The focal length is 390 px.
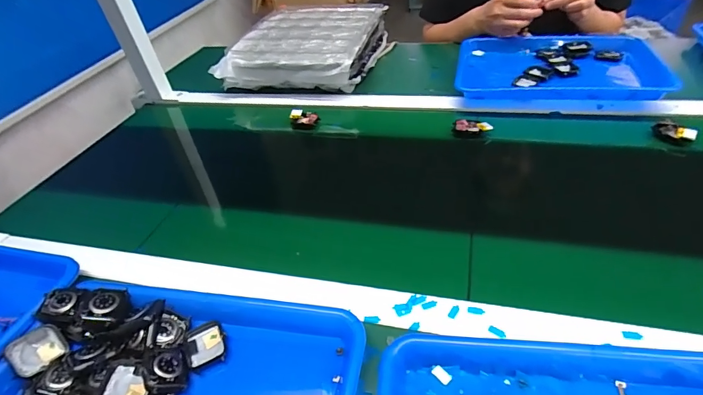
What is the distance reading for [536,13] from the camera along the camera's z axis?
75.0 cm

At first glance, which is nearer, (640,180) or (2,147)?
(640,180)

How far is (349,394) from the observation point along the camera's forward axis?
0.306m

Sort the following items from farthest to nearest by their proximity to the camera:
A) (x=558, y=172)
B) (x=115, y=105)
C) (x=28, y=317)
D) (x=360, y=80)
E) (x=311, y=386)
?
(x=115, y=105) > (x=558, y=172) > (x=360, y=80) > (x=28, y=317) > (x=311, y=386)

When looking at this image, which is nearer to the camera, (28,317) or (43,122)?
(28,317)

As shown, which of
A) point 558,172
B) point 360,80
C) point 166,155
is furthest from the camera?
point 558,172

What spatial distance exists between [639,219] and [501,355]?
82.4cm

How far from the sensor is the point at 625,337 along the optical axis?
343 mm

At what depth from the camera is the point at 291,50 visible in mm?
756

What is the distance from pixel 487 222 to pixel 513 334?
2.835 feet

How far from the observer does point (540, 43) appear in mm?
767

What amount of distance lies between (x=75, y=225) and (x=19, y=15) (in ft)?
2.536

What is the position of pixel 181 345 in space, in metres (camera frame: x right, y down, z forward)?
(-0.161, 0.140, 0.370)

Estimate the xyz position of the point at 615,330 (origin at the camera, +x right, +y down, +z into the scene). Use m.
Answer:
(0.239, 0.120, 0.350)

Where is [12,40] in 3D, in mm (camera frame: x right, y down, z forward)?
(-927, -429, 1090)

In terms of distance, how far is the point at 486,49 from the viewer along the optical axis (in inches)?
31.15

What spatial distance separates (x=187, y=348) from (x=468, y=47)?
0.726m

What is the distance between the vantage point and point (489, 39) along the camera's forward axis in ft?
2.579

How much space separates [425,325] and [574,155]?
31.95 inches

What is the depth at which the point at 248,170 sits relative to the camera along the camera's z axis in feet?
7.090

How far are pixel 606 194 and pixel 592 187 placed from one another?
1.31 inches

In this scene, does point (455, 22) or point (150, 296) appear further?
point (455, 22)

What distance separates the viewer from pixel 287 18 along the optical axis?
0.879 m
